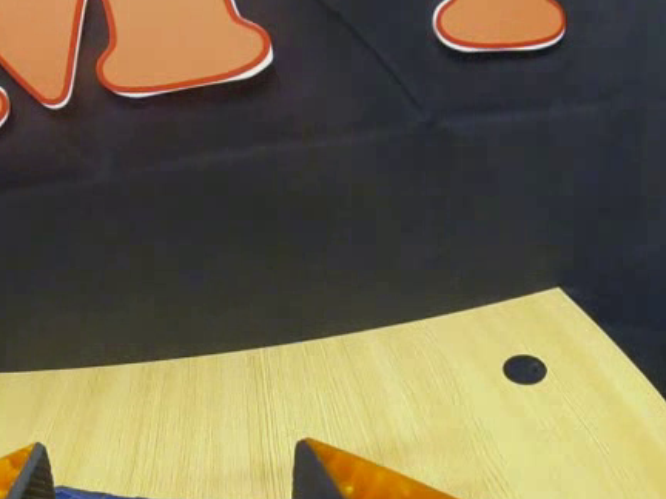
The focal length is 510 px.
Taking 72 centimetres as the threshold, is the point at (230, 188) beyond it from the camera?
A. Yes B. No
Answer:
B
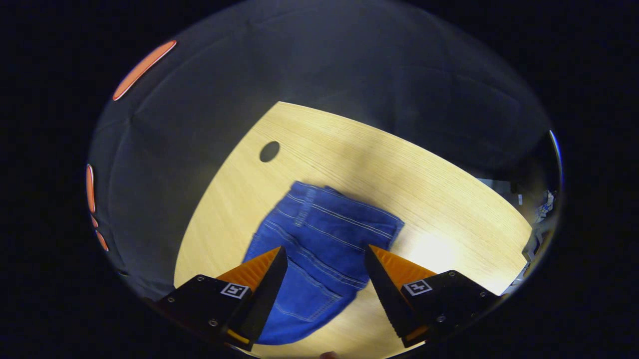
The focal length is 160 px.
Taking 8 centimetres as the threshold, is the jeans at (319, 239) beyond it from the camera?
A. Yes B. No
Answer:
A
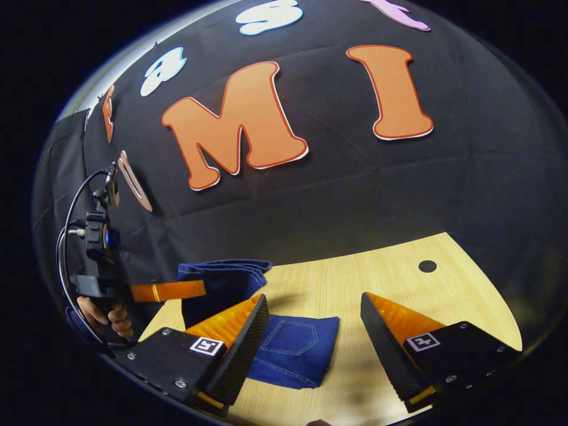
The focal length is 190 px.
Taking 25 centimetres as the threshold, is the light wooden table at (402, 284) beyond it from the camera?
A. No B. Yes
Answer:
B
